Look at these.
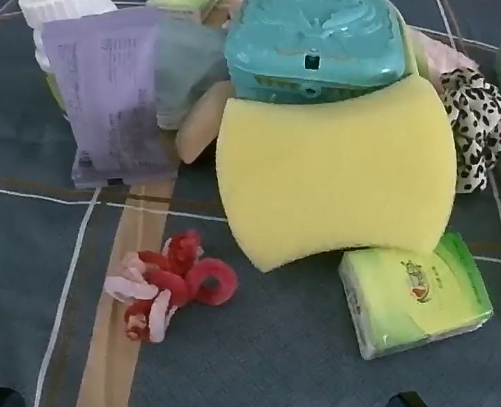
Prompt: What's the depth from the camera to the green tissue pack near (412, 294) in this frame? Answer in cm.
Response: 17.5

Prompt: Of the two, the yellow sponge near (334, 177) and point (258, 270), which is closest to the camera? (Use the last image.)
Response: yellow sponge near (334, 177)

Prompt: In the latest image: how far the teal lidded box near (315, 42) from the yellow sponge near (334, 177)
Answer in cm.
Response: 6.2

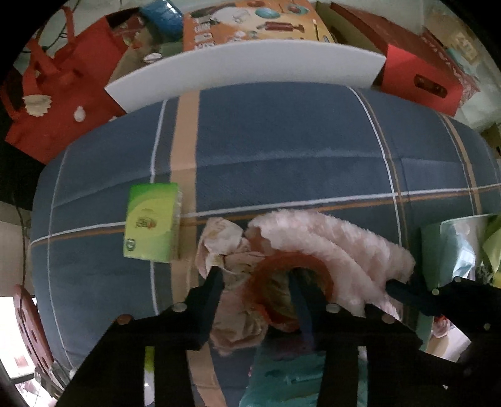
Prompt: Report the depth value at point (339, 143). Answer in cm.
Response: 16.5

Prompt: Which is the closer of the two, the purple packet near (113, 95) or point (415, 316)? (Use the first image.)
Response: point (415, 316)

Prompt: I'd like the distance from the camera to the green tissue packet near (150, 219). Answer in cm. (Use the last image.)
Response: 13.7

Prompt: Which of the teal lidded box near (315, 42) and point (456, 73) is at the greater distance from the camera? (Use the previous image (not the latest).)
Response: point (456, 73)

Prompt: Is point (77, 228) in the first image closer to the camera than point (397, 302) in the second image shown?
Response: No

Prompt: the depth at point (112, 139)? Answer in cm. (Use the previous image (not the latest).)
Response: 20.9

